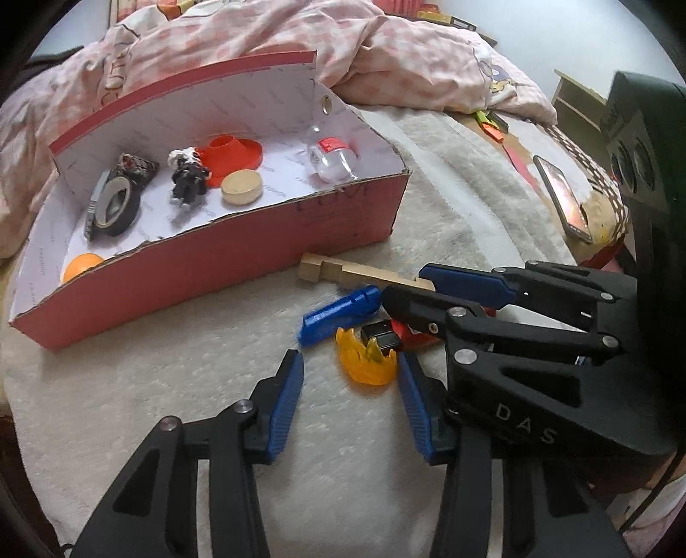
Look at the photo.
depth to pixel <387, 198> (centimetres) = 13.9
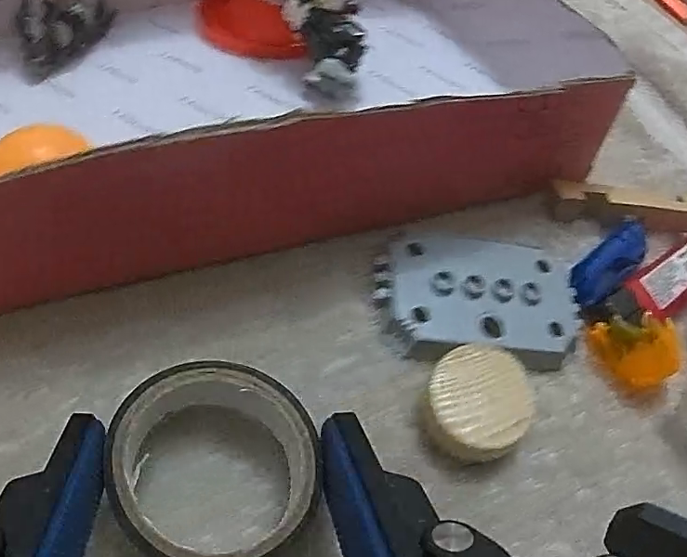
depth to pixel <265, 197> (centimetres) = 15.2
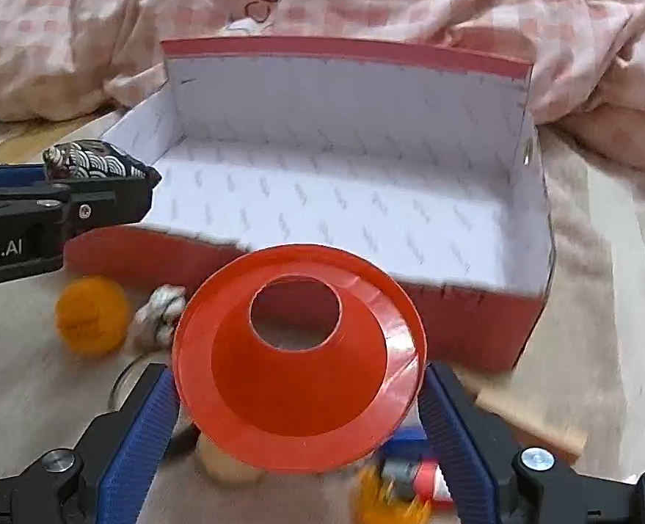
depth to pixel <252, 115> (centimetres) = 33.8
